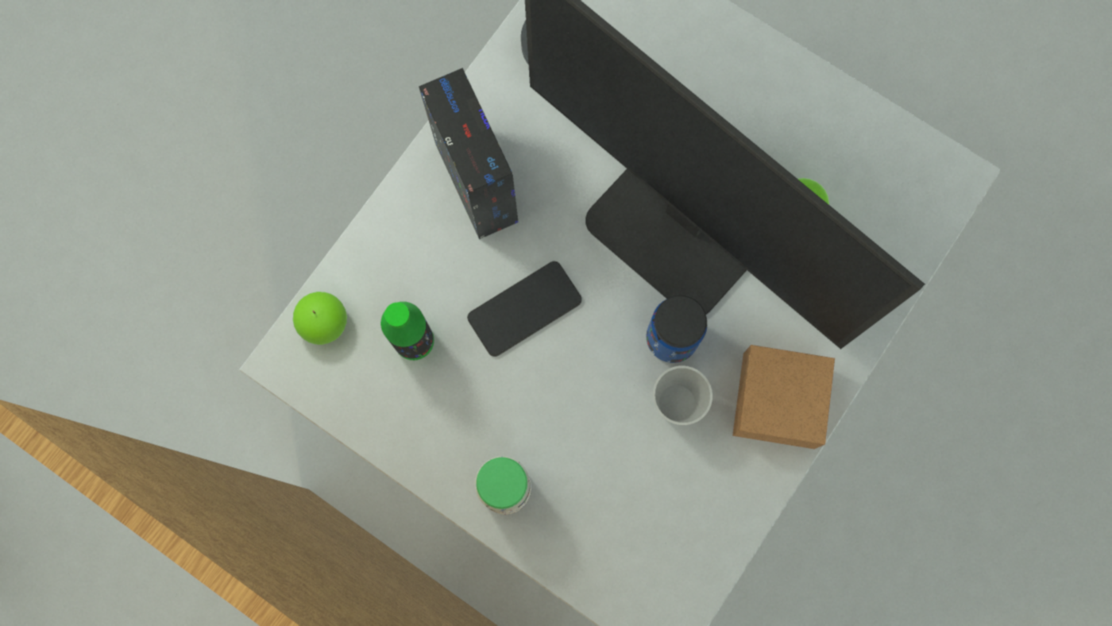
Query: Based on this photo, what's the distance between the bottle seen at column 407, row 330 and the jar seen at column 503, row 484? Reply in plain English.
Result: 22 cm
Query: Based on this photo, what's the distance between the spot at pixel column 662, row 214 and the phone seen at column 524, row 308? Reply in plain English.
Result: 23 cm
Query: Based on this photo, what's the distance between the spot at pixel column 304, row 271 and the cup seen at column 682, row 395? Reply in plain English.
Result: 121 cm
Query: Based on this photo, what's the distance between the spot at pixel column 721, row 357 and the spot at pixel column 743, row 256? Reply in plain English.
Result: 16 cm
Query: Based on this photo, what's the distance between the spot at pixel column 917, row 210 and the spot at pixel column 561, row 307? Reply in plain English.
Result: 52 cm
Query: How far is the phone seen at column 524, row 308 from me, looking through this camera? Reply in plain English.
Result: I'd estimate 157 cm.
Query: How far back from the lens is the jar seen at column 503, row 484? Reply in plain English.
Result: The camera is 142 cm from the jar seen at column 503, row 484.
